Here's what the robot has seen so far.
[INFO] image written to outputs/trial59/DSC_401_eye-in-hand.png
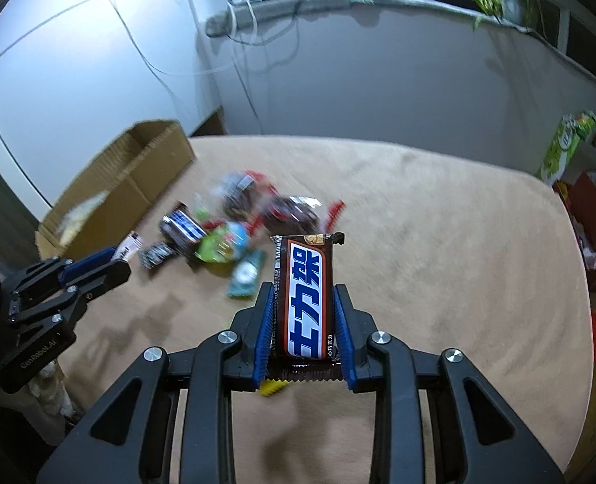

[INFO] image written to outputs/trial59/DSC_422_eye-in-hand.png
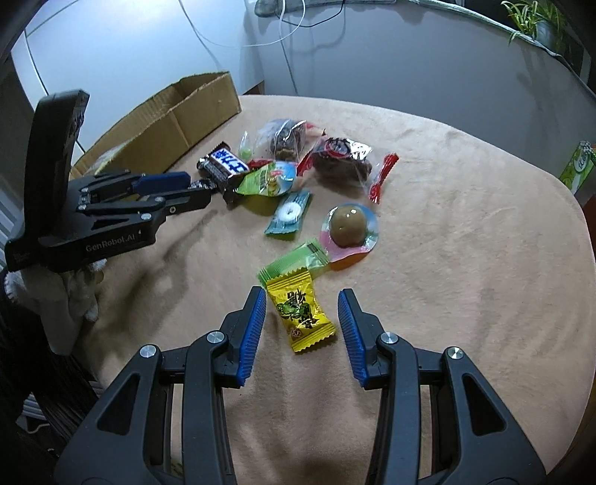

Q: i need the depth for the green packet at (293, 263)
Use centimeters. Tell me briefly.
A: Around 14.8 cm.
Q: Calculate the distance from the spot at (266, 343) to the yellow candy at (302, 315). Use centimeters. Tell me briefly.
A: 3.0 cm or so.
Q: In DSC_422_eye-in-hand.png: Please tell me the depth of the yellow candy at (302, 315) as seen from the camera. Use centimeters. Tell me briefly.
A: It's roughly 12.4 cm from the lens.
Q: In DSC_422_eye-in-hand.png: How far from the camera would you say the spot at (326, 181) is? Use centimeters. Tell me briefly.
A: Maybe 19.1 cm.
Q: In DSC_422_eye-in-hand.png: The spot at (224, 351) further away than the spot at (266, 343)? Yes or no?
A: No.
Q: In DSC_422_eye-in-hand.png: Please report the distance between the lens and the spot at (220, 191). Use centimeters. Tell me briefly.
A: Estimated at 19.8 cm.
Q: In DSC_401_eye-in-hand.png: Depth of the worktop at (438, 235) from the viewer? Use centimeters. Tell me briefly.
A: It's 19.8 cm away.
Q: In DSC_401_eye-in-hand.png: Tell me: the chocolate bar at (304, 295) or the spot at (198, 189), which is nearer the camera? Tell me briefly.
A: The nearer one is the chocolate bar at (304, 295).
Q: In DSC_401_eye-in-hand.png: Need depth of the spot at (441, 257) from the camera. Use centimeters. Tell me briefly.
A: Somewhere near 18.7 cm.
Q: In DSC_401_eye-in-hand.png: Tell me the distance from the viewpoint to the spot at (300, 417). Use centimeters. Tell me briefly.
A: The depth is 13.9 cm.
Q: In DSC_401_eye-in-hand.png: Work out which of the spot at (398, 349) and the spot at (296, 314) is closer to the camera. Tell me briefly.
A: I'd say the spot at (398, 349).
